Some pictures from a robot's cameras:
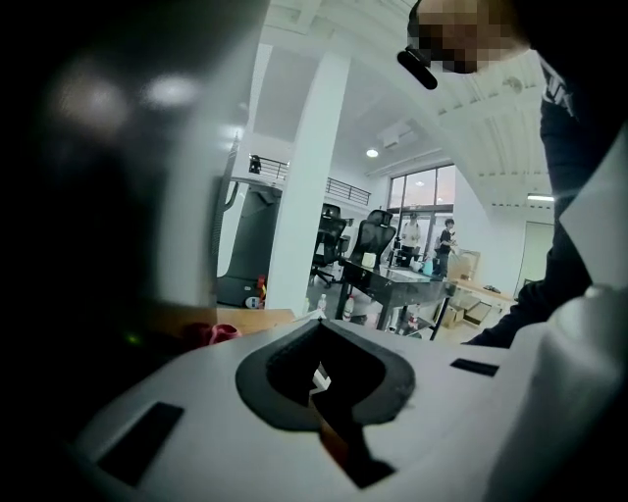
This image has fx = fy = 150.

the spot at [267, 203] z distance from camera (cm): 114.9
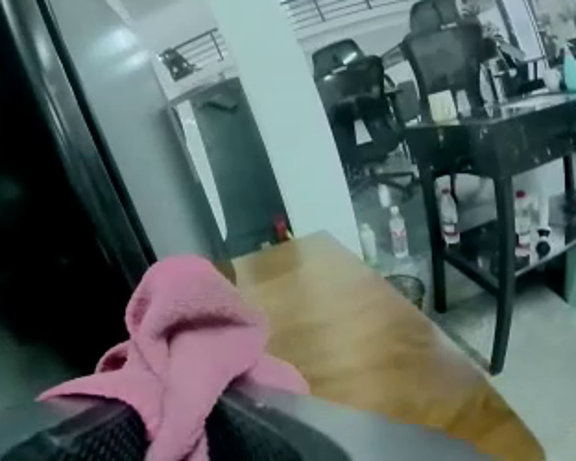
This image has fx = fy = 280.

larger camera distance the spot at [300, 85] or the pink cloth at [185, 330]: spot at [300, 85]
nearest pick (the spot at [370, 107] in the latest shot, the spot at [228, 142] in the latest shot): spot at [228, 142] in the latest shot
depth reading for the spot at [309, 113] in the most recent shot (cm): 93.9
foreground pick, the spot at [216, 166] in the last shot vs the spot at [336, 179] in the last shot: spot at [336, 179] in the last shot
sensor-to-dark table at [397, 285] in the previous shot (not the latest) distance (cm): 72.1
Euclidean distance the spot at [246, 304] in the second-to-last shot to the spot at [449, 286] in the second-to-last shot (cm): 179.1
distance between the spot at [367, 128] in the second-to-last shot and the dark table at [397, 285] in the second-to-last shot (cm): 579.9
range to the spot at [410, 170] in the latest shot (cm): 240.9
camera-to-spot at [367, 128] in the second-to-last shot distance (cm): 429.7
